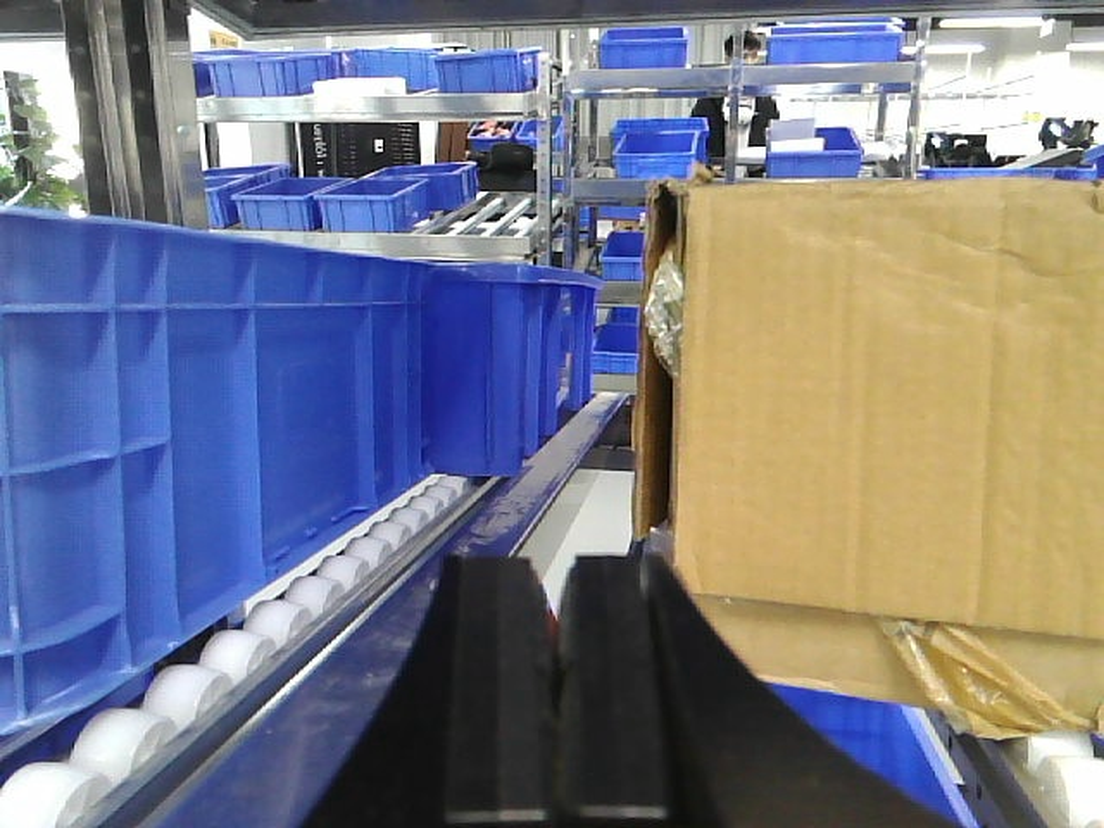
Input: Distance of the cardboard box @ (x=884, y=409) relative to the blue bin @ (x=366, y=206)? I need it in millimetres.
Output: 2409 millimetres
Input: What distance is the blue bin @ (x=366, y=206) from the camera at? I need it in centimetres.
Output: 255.9 centimetres
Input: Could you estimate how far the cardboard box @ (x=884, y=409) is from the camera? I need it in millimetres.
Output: 304 millimetres
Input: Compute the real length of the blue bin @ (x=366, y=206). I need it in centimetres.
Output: 32.2 centimetres
